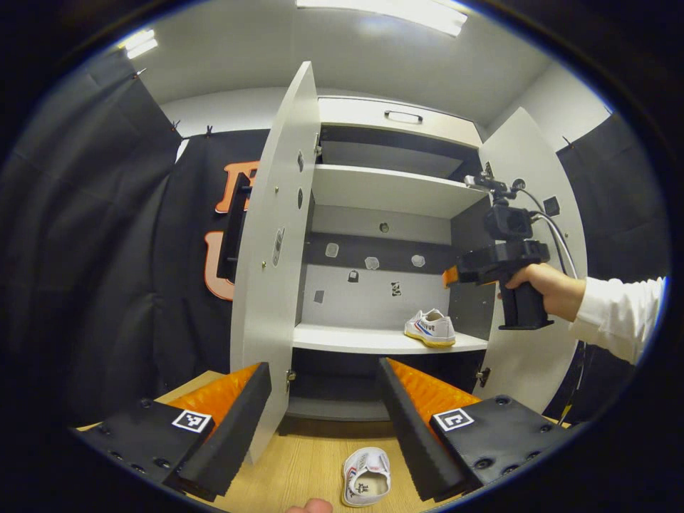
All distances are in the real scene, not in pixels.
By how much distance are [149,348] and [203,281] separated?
46.0 centimetres

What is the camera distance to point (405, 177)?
0.532 m

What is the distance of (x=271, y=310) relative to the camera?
0.270 m

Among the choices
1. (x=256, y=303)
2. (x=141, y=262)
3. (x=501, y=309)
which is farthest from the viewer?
(x=141, y=262)

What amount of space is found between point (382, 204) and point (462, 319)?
0.479m

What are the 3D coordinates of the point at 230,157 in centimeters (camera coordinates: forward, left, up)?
(99.4, 57.7, 60.3)

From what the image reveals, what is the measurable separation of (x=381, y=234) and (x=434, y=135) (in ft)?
1.331

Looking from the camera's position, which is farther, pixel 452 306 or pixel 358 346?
pixel 452 306

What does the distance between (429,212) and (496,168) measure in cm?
32.3

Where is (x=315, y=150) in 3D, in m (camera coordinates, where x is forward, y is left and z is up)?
(0.508, 0.060, 0.298)

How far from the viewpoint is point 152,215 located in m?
0.752

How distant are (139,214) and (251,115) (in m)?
1.051

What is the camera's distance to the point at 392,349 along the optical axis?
406 mm

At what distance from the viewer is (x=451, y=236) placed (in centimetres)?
75.5

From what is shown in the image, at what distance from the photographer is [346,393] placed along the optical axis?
0.490m

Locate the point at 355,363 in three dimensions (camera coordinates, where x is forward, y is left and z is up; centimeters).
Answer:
(63.5, -4.9, -37.6)

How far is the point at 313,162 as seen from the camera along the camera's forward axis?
1.587 ft

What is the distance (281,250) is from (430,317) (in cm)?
35.9

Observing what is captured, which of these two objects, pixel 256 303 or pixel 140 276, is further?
pixel 140 276

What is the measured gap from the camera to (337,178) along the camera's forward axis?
1.908 ft

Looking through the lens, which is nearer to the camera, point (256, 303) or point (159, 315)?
point (256, 303)

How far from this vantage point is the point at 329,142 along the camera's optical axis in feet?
2.066

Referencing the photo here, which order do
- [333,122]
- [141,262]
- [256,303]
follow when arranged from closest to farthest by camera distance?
[256,303]
[333,122]
[141,262]
